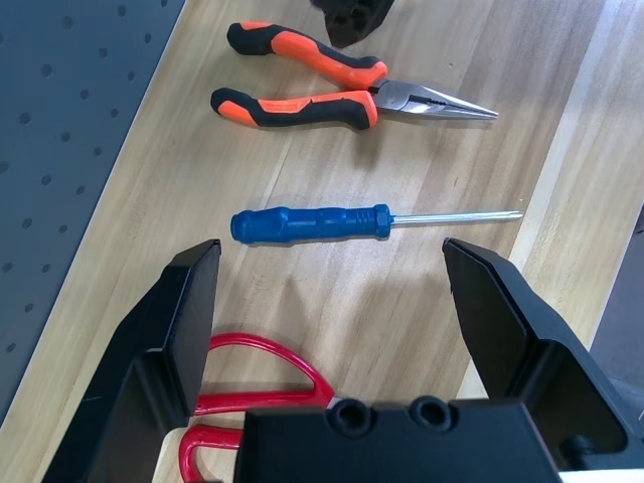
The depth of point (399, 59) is 0.227 m.
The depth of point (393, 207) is 0.221 m.
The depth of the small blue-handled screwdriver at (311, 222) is 0.219 m.
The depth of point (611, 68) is 0.210 m.
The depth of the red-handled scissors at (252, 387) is 0.229 m.
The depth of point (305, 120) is 0.225 m.
